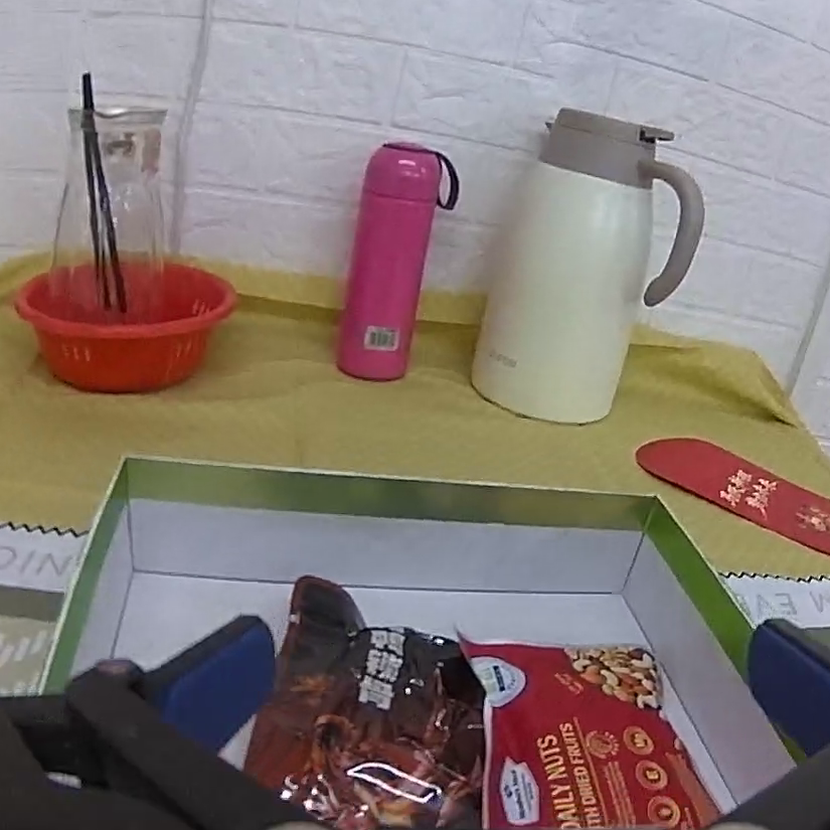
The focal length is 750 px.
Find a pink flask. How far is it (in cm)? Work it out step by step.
Pixel: (400, 193)
Opposite edges: (363, 379), (420, 147)
Size in the image = sqrt((420 - 363)^2 + (379 - 147)^2) = 239 px
True size: about 20.0 cm
Distance = focal length * true size / size in the image = 750 * 20.0 / 239 = 62.8 cm
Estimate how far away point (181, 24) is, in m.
0.524
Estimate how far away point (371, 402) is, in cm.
59.5
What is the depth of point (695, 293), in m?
0.750
